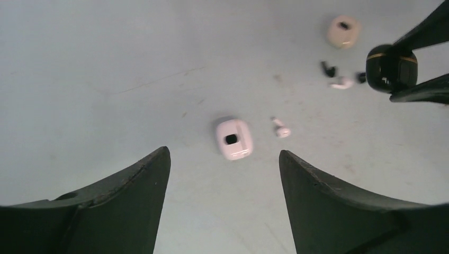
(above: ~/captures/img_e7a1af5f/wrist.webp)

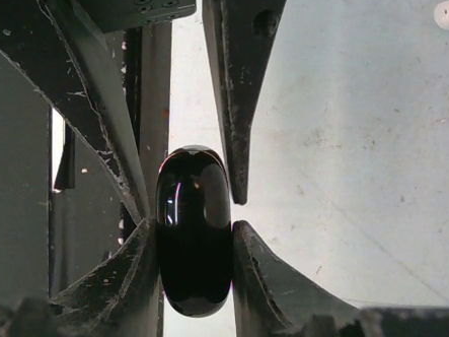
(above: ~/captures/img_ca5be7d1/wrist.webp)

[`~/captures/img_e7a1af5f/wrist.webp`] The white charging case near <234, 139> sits 15.1 cm from the gripper's fingertips.
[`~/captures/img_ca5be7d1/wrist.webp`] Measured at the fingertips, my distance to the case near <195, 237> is 2.2 cm.
